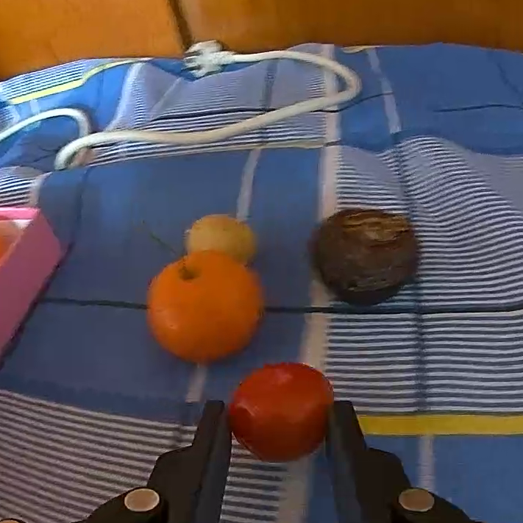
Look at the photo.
Operator: To stack the small yellow fruit at pixel (221, 236) on top of the dark brown fruit at pixel (365, 257), which way across the picture must the small yellow fruit at pixel (221, 236) be moved, right or left?
Robot: right
Operator: Switching this landscape shot to portrait by rotating it 90 degrees to the left, is the small yellow fruit at pixel (221, 236) below or above the dark brown fruit at pixel (365, 257)?
Robot: below
Operator: If the photo is cropped starting at the lower edge, would the red tomato at pixel (282, 420) be removed before the small yellow fruit at pixel (221, 236)?
Robot: yes
Operator: Considering only the red tomato at pixel (282, 420) and the small yellow fruit at pixel (221, 236), is the red tomato at pixel (282, 420) in the background or the foreground?
Robot: the foreground
